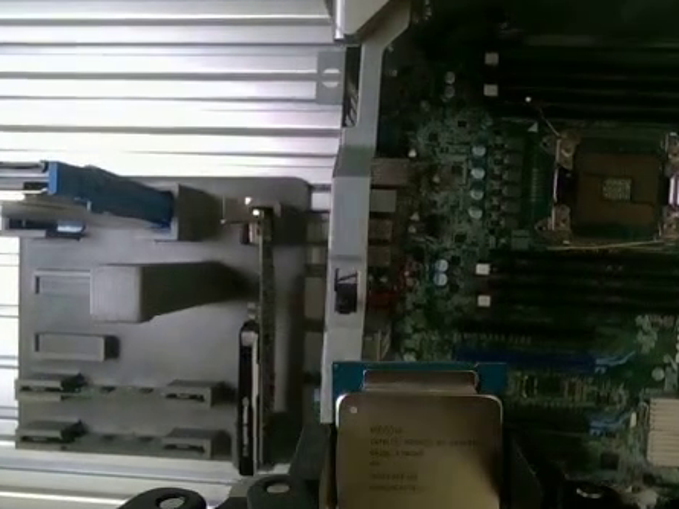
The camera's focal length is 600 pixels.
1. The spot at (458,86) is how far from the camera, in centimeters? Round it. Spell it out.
Forty centimetres
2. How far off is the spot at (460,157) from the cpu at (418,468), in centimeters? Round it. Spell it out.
Thirty centimetres
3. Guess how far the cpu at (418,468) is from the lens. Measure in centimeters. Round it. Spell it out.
Thirteen centimetres
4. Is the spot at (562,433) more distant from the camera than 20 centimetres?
Yes
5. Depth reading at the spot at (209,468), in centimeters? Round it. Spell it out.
Forty-four centimetres
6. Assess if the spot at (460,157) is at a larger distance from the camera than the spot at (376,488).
Yes
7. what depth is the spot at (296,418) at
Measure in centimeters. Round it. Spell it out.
Forty-three centimetres
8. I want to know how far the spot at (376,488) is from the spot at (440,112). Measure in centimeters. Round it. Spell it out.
Thirty-one centimetres
